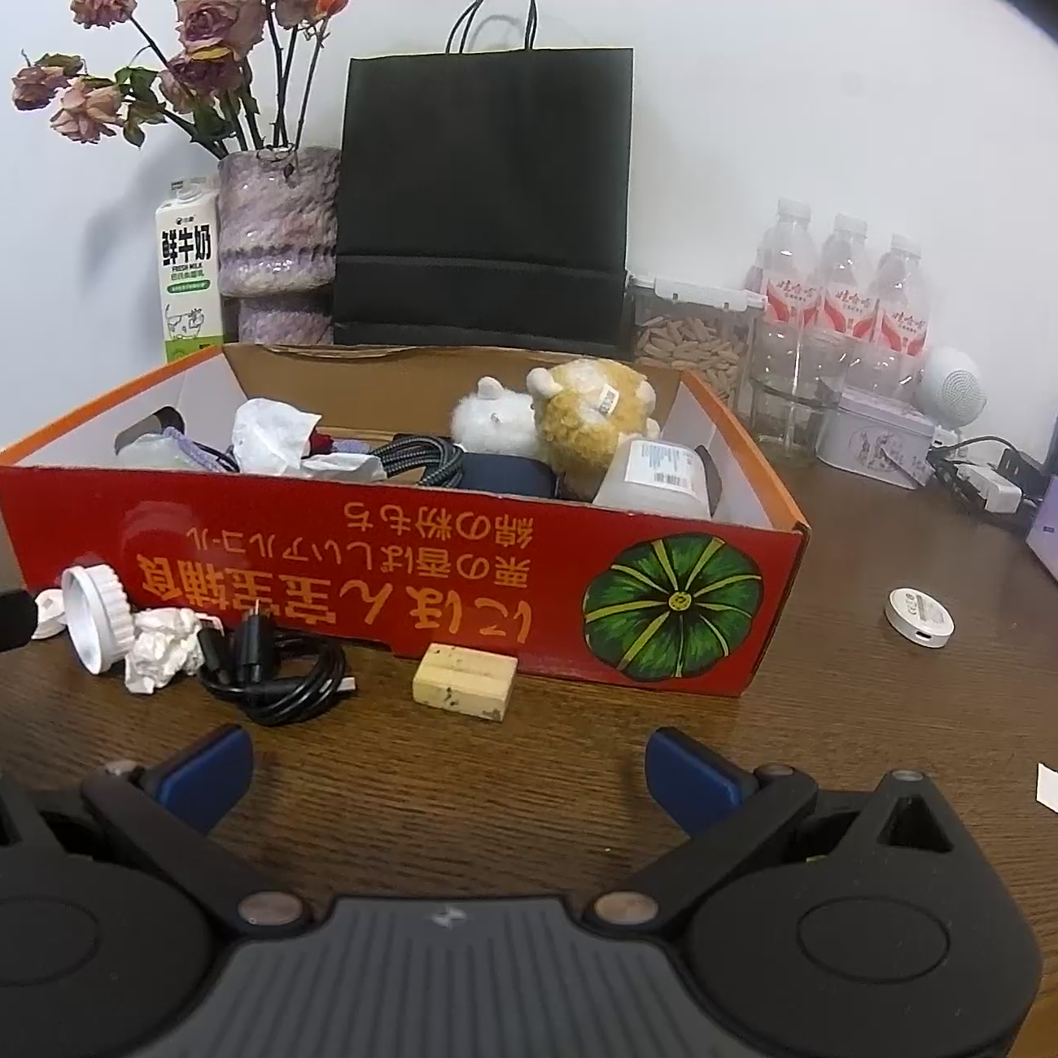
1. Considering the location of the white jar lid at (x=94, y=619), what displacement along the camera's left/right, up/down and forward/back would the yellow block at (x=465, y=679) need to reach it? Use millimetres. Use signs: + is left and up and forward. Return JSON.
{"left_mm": 132, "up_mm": 19, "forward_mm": -11}
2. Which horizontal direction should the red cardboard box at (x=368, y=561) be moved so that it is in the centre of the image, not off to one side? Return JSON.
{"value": "right"}
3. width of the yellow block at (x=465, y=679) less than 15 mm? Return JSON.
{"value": false}
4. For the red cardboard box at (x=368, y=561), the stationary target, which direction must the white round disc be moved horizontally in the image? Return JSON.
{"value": "left"}
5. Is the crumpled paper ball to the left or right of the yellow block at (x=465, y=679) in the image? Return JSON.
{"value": "left"}
